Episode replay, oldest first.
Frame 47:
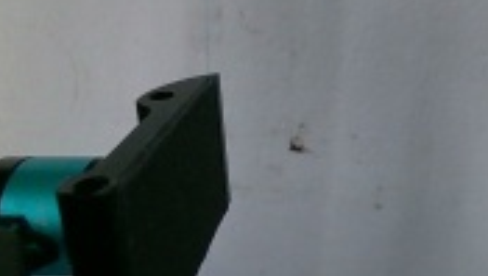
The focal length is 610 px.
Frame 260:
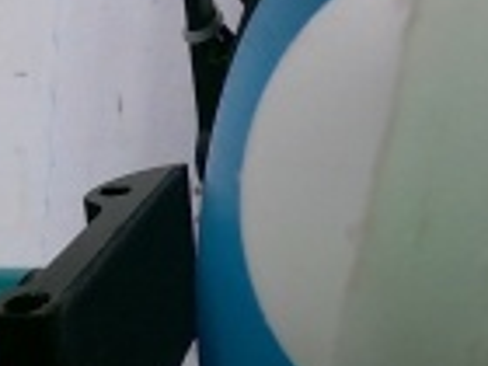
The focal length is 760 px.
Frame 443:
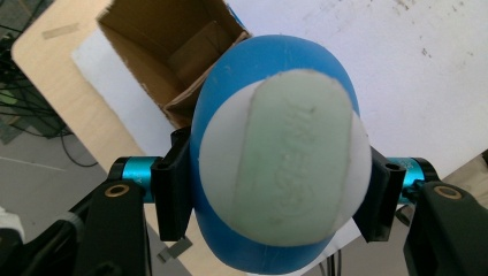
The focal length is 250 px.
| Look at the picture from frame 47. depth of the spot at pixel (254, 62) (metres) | 0.259 |
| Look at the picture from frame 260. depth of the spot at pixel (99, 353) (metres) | 0.082 |
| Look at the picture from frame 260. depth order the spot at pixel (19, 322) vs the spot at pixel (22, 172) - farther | spot at pixel (22, 172) |
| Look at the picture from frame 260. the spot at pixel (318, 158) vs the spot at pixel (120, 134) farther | spot at pixel (120, 134) |
